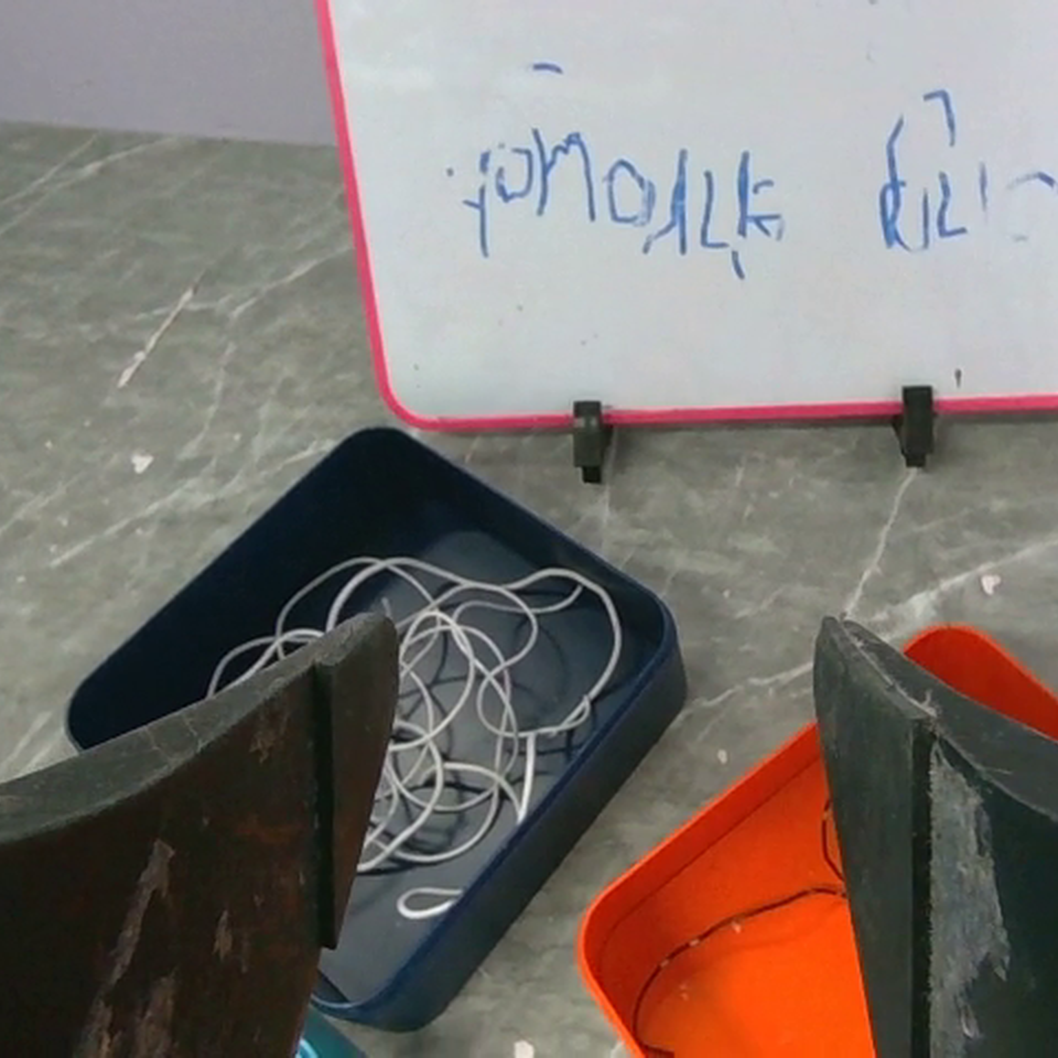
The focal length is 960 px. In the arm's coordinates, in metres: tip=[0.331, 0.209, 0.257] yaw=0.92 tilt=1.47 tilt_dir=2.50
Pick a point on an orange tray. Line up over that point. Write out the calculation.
Orange tray: pixel (715, 942)
Spot straight below the gripper: (700, 949)
Error right in the picture ≈ 0.005 m
Error up in the picture ≈ 0.003 m
Picture right, in the arm's axes = (cos(yaw), sin(yaw)) = (cos(0.92), sin(0.92)) = (0.606, 0.796)
Picture up, in the arm's axes = (-sin(yaw), cos(yaw)) = (-0.796, 0.606)
Move = error right × picture right + error up × picture up = 0.005 × (0.606, 0.796) + 0.003 × (-0.796, 0.606) = (0.001, 0.006) m
New position = tip + move = (0.331, 0.209) + (0.001, 0.006) = (0.332, 0.215) m
Length of the move = √(0.001² + 0.006²) = 0.006 m
Lined up already (within 0.02 m)? 0.006 < 0.02, so yes
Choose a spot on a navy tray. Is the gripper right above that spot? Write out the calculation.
Navy tray: pixel (384, 501)
Spot straight below the gripper: (700, 949)
Error right in the picture ≈ -0.146 m
Error up in the picture ≈ 0.205 m
Picture right, in the arm's axes = (cos(yaw), sin(yaw)) = (cos(0.92), sin(0.92)) = (0.606, 0.796)
Picture up, in the arm's axes = (-sin(yaw), cos(yaw)) = (-0.796, 0.606)
Move = error right × picture right + error up × picture up = -0.146 × (0.606, 0.796) + 0.205 × (-0.796, 0.606) = (-0.252, 0.008) m
New position = tip + move = (0.331, 0.209) + (-0.252, 0.008) = (0.079, 0.217) m
Length of the move = √((-0.252)² + 0.008²) = 0.252 m
Lined up (within 0.02 m)? 0.252 ≥ 0.02, so no
